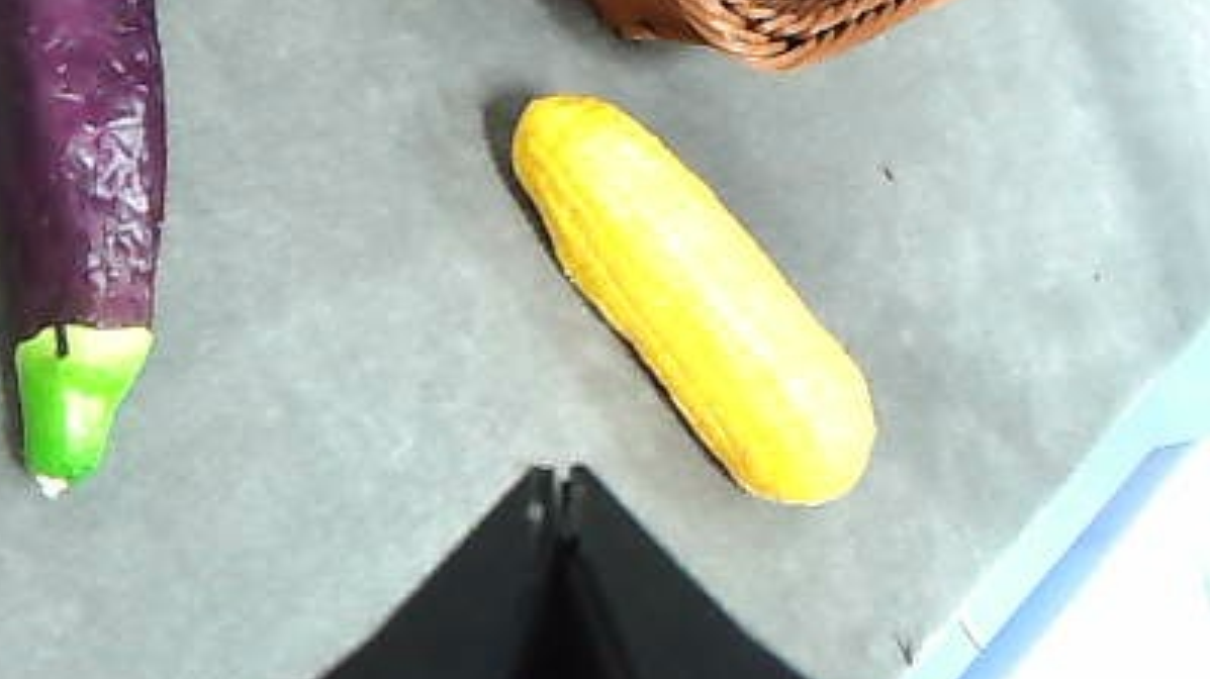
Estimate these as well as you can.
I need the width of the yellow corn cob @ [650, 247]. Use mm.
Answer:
42 millimeters
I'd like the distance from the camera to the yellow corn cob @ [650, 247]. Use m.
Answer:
0.349 meters
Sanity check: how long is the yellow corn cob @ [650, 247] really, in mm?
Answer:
132 millimeters
